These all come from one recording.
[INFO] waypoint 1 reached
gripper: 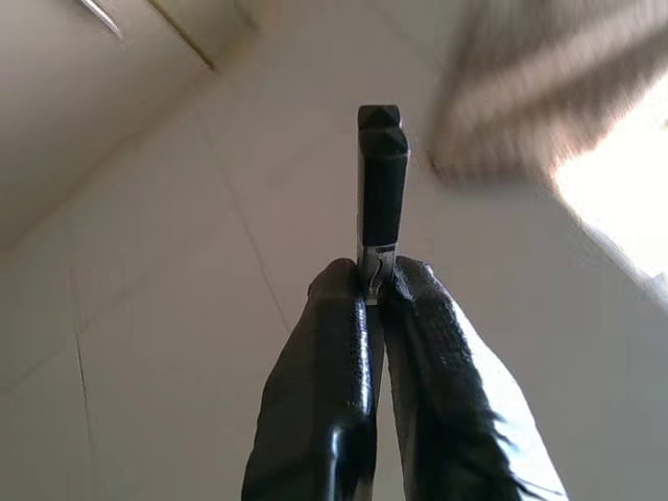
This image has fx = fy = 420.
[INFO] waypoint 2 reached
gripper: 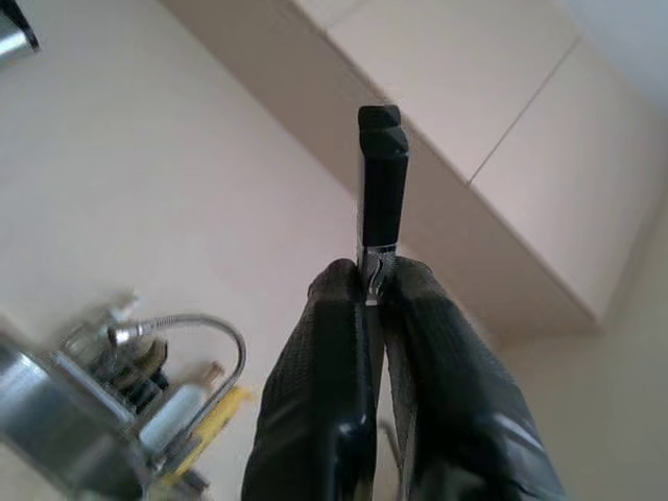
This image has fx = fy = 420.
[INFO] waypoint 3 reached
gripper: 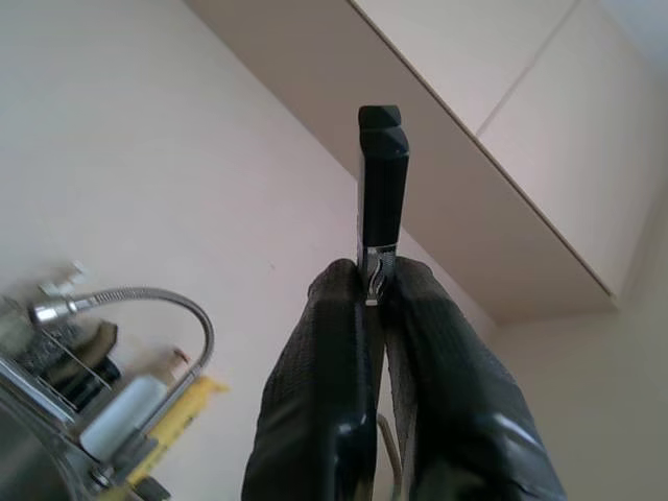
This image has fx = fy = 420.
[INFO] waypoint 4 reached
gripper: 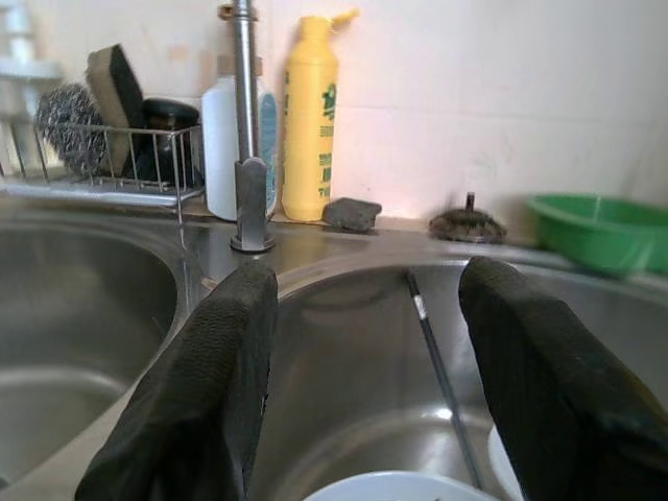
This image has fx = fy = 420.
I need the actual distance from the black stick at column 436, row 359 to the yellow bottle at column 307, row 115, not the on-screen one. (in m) 0.247
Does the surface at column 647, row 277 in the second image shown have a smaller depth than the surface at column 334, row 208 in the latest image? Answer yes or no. No.
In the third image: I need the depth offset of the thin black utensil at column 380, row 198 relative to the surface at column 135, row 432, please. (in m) -0.522
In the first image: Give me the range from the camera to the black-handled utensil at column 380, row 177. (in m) 0.073
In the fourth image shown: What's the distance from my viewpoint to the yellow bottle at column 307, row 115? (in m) 0.396
